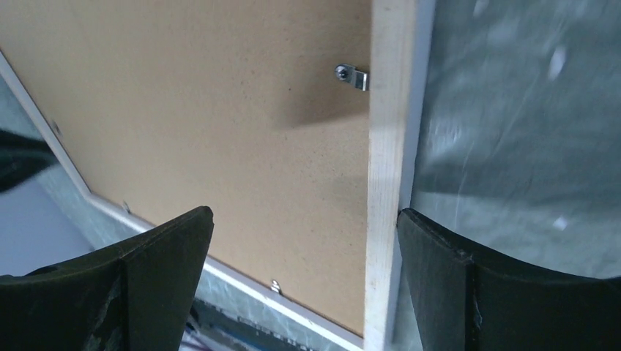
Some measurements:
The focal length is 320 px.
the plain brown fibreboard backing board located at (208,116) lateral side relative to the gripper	Left.
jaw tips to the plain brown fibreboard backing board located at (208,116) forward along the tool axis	8.3 centimetres.
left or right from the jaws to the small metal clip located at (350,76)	Right.
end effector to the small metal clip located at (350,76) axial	4.1 centimetres.
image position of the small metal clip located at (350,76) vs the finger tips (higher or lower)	Higher.
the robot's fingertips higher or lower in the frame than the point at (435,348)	Higher.
